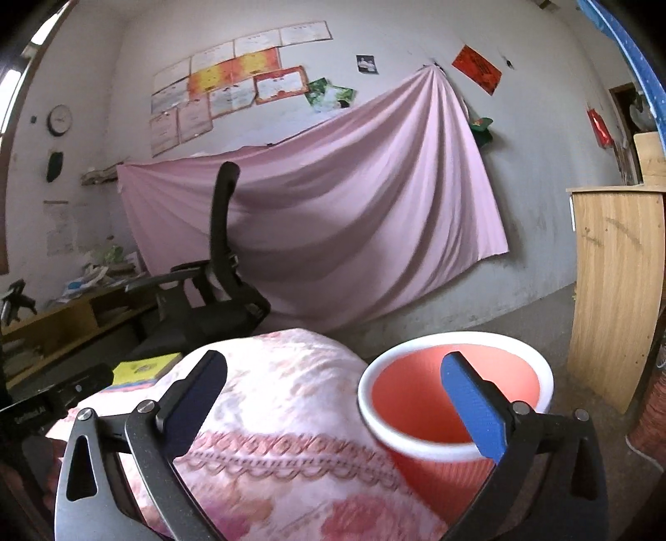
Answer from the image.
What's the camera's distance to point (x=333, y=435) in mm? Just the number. 217
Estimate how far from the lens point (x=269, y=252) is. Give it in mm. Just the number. 1133
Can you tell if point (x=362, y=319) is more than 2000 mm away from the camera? No
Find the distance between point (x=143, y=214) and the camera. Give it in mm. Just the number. 1042
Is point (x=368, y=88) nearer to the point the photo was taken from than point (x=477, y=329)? Yes
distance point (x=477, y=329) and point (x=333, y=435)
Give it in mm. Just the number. 1369
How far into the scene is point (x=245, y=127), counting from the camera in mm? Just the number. 1099
